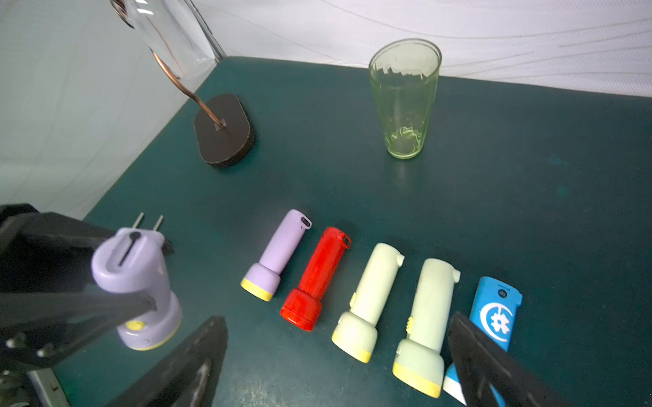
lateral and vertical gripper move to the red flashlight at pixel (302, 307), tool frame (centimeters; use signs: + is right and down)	(-3.8, 14.4)
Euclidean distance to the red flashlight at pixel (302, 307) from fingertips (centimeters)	19.7
